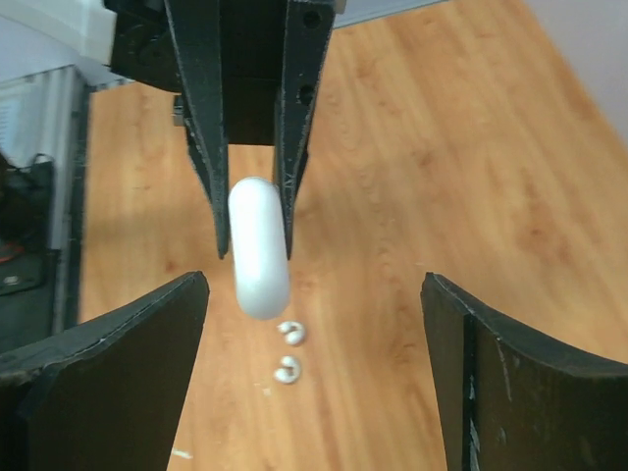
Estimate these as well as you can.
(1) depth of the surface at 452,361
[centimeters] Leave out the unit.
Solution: 10.6
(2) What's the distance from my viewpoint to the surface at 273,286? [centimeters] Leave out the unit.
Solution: 18.2
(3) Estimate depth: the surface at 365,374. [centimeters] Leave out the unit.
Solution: 44.0
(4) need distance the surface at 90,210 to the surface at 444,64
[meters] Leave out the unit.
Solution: 0.545
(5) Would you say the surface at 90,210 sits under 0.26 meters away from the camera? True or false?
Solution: False.
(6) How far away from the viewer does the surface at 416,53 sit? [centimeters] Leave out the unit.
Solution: 63.1
